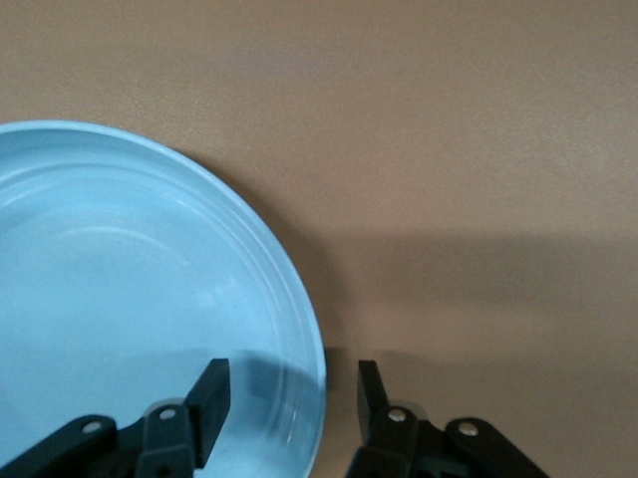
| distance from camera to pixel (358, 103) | 15.8 cm. |
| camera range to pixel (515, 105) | 15.6 cm. |
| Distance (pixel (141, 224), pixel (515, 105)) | 16.2 cm. |
